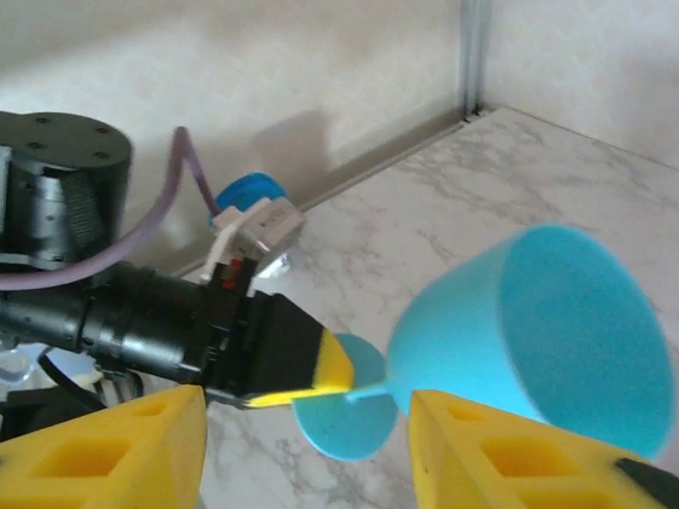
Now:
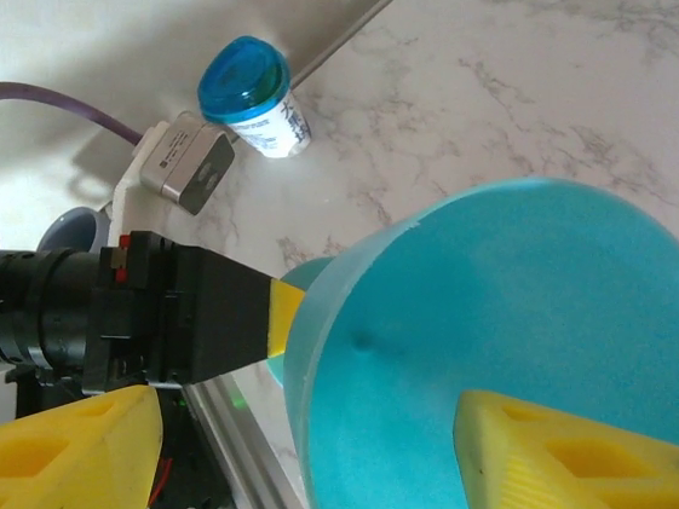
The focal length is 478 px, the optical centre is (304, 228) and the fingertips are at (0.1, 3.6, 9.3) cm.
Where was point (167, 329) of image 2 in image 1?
[234, 347]
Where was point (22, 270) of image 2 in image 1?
[125, 273]
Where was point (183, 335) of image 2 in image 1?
[244, 355]
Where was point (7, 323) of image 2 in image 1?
[99, 313]
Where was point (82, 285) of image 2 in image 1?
[177, 296]
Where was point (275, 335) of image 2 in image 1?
[320, 369]
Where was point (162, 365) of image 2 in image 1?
[223, 375]
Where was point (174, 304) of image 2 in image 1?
[244, 329]
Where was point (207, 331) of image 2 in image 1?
[269, 359]
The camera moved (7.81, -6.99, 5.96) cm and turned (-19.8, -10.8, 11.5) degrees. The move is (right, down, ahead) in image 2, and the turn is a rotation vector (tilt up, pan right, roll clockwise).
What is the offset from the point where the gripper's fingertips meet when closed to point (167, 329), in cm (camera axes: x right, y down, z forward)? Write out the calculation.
Same point in image 1: (234, 347)
Lens distortion: small
Without the rotation = (234, 347) rotated by (19.8, 10.8, -11.5) degrees = (333, 182)
Disparity in x = 333 - 167 = 166 px
Pixels from centre = 333 - 304 = 29 px
Depth = (focal length * move right - pixels from centre * move ahead) / disparity = (478 * 7.81 - 29 * 5.96) / 166 = (3733.18 - 172.84) / 166 = 3560.34 / 166 = 21.4 cm
Right of the camera = (x - centre x) * depth / focal length = (167 - 304) * 21.4 / 478 = -6.1 cm
Down from the camera = (y - centre y) * depth / focal length = (329 - 228) * 21.4 / 478 = 4.5 cm
From the fingertips = (right, down, depth) - fingertips = (-6.1, 4.5, 21.4) - (0.1, 3.6, 9.3) = (-6.2, 0.9, 12.1) cm
Between the fingers? no
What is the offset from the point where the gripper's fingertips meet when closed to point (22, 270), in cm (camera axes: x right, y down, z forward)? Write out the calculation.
Same point in image 1: (125, 273)
Lens distortion: small
Without the rotation = (125, 273) rotated by (19.8, 10.8, -11.5) degrees = (216, 133)
Disparity in x = 216 - 22 = 194 px
Pixels from centre = 216 - 304 = -88 px
Depth = (focal length * move right - pixels from centre * move ahead) / disparity = (478 * 7.81 - (-88) * 5.96) / 194 = (3733.18 - (-524.48)) / 194 = 4257.66 / 194 = 21.9 cm
Right of the camera ~ -13.1 cm
Down from the camera ~ 1.9 cm
From the fingertips = (right, down, depth) - fingertips = (-13.1, 1.9, 21.9) - (0.1, 3.6, 9.3) = (-13.2, -1.7, 12.6) cm
Between the fingers? no
